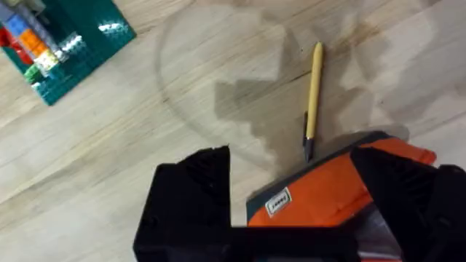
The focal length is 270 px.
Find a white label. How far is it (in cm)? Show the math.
Pixel: (279, 201)
Edge pixels: (267, 210), (289, 193)
Span in pixels = √((289 - 267)² + (210 - 193)²) = 28 px
Physical span ≈ 3.5 cm
Depth = focal length · physical span / span in pixels = 270 · 3.5 / 28 = 33.8 cm
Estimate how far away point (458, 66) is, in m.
0.301
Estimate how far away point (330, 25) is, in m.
0.303
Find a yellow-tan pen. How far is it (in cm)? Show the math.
Pixel: (317, 57)
Edge pixels: (306, 161), (318, 42)
Span in pixels = √((318 - 306)² + (161 - 42)²) = 120 px
Physical span ≈ 14.6 cm
Depth = focal length · physical span / span in pixels = 270 · 14.6 / 120 = 32.9 cm
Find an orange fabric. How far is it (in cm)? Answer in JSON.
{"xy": [329, 193], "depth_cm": 27.7}
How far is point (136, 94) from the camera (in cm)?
35.0
